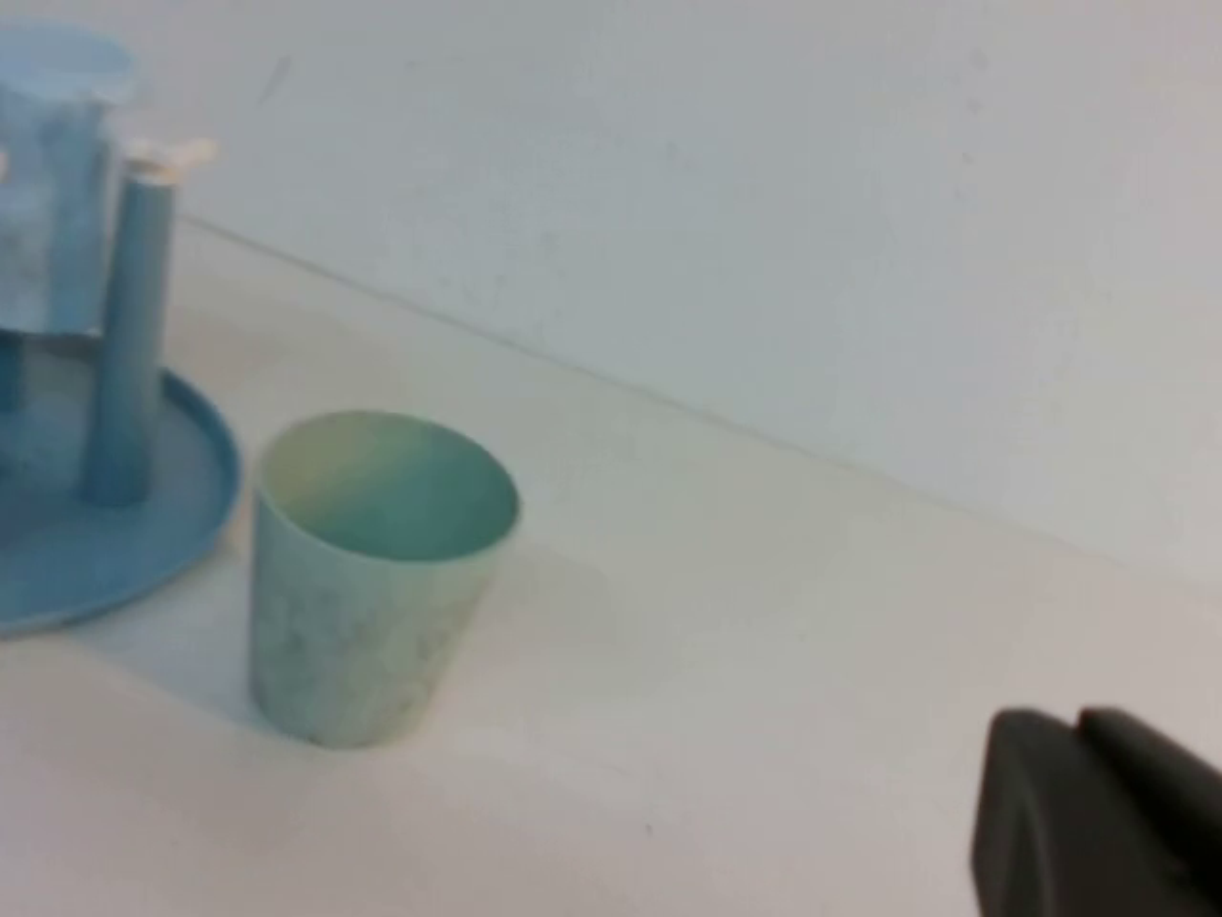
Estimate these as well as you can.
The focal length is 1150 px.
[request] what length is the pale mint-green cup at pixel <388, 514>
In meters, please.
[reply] Probably 0.104 meters.
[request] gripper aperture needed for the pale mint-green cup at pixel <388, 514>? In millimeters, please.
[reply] Approximately 64 millimeters.
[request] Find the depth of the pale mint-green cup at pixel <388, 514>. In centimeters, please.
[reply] The pale mint-green cup at pixel <388, 514> sits about 37.8 centimeters away.
